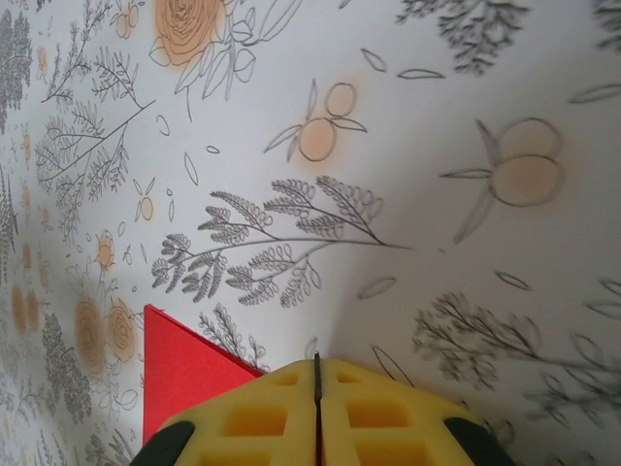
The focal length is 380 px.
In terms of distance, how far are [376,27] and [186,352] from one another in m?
0.12

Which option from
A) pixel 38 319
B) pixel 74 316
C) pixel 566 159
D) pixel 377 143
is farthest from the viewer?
pixel 38 319

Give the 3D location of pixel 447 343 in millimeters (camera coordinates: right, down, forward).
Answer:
(27, 22, 76)

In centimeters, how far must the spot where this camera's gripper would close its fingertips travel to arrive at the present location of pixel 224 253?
4.9

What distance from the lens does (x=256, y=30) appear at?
105 mm

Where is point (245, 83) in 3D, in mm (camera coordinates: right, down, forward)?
(-20, -43, 109)

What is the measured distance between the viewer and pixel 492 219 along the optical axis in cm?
6.9

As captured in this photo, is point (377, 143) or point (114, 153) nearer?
point (377, 143)

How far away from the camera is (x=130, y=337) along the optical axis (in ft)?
0.55

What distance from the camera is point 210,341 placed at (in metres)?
0.13

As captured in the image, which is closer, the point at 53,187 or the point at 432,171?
the point at 432,171

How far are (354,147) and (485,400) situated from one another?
5.9 cm

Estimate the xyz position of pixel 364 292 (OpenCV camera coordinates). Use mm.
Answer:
(12, 14, 88)

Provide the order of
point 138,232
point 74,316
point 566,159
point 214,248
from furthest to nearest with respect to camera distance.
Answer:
1. point 74,316
2. point 138,232
3. point 214,248
4. point 566,159

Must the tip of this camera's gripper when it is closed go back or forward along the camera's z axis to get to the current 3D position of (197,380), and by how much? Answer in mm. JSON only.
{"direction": "forward", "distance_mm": 41}

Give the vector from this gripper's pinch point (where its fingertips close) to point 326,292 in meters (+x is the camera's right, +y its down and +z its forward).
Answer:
(0.002, -0.021, 0.001)

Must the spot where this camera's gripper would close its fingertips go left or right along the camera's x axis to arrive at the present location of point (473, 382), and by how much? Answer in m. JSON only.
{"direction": "right", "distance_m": 0.030}

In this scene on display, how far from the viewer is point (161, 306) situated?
5.84 inches

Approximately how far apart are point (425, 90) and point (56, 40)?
0.22m

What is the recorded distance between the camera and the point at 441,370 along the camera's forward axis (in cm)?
7.7

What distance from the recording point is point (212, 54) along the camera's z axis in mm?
118

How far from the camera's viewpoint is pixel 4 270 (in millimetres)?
319

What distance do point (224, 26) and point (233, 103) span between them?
0.078ft

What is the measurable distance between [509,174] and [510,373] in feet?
0.12

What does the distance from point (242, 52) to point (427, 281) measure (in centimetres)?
8.2

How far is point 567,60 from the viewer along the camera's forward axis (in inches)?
2.37

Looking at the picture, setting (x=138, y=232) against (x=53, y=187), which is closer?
(x=138, y=232)
